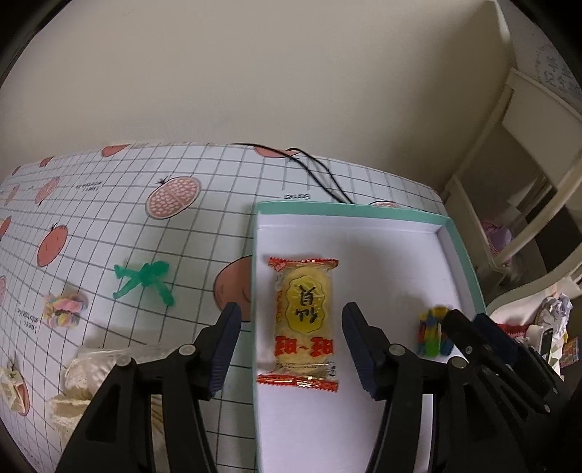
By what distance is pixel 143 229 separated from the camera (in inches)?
7.92

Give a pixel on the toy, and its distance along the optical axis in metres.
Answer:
[433, 333], 0.150 metres

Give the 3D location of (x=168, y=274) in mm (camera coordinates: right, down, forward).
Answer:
(-110, 22, 181)

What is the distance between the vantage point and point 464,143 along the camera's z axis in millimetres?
289

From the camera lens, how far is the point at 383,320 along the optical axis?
0.588ft

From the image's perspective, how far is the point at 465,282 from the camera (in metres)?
0.194

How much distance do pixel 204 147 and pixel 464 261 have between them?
0.370 metres

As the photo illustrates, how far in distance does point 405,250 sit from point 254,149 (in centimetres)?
23.7

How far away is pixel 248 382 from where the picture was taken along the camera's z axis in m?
0.145

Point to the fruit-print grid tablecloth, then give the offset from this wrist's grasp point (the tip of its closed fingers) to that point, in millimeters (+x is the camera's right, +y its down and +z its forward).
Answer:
[109, 225], offset (-210, -64, 66)

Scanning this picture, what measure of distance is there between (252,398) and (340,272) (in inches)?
5.17

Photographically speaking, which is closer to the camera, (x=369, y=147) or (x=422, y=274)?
(x=422, y=274)

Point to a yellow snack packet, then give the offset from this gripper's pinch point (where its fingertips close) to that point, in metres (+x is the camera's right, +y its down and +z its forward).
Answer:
(304,320), offset (0.010, 0.013, 0.018)

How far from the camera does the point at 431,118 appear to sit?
0.272m

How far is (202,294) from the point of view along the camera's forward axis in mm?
177

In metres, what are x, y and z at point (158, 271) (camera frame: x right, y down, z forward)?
(-0.114, 0.018, 0.170)

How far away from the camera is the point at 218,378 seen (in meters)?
0.074

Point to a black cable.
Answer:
(309, 170)

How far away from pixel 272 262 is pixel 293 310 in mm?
46

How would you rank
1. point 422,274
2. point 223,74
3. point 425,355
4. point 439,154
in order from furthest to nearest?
point 439,154
point 223,74
point 422,274
point 425,355

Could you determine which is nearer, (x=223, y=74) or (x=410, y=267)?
(x=410, y=267)
